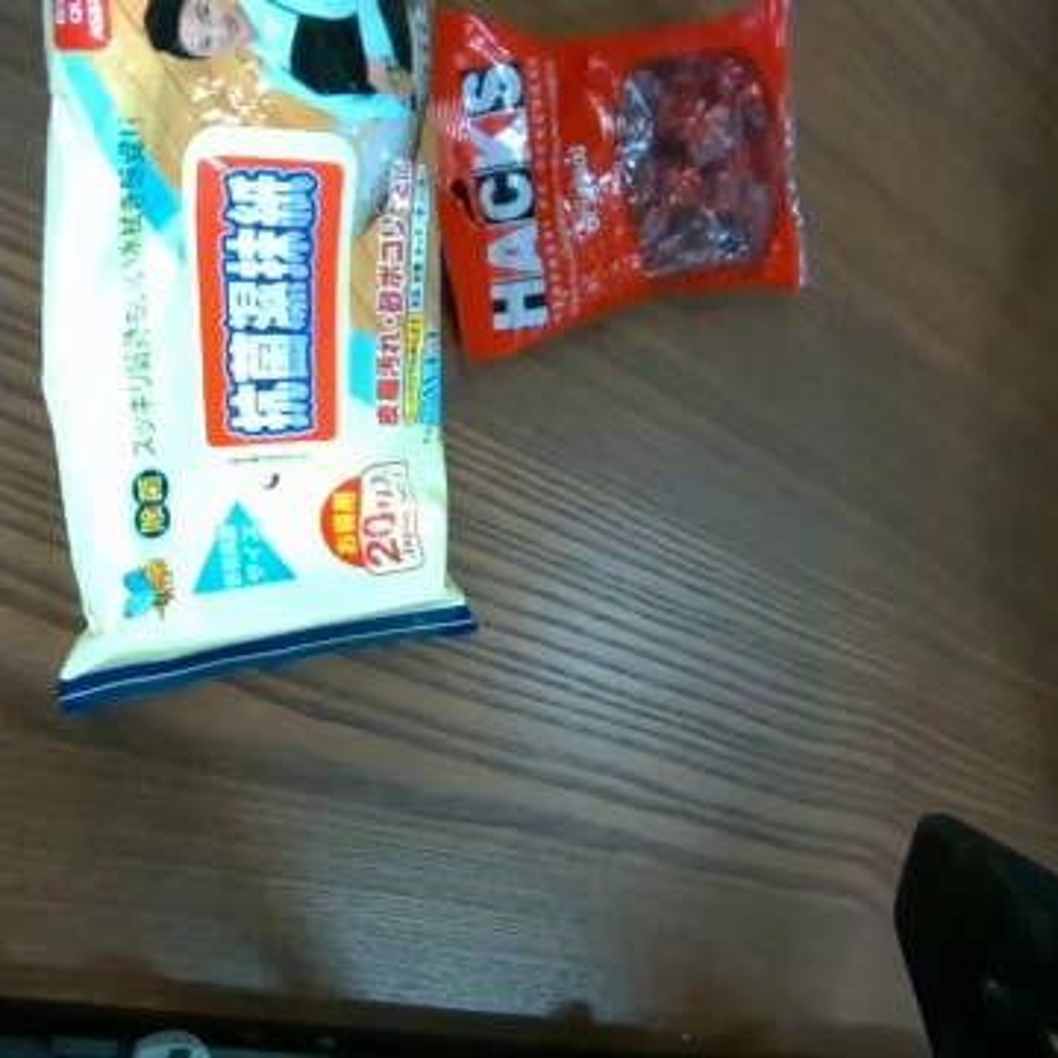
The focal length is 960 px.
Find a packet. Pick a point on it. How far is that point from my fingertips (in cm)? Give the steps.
Where the fingertips would meet: at (413, 868), depth: about 9.5 cm
Packet: at (242, 342), depth: about 28.0 cm
Forward = object depth - fingertip depth = 28.0 - 9.5 = 18.5 cm
Right of the fingertips: about -5.2 cm
Down from the fingertips: about -8.9 cm
Distance = sqrt(forward^2 + right^2 + down^2) = sqrt(18.5^2 + (-5.2)^2 + (-8.9)^2) = 21.2 cm
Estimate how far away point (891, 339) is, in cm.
44.3
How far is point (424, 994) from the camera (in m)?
0.369
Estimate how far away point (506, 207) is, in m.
0.322
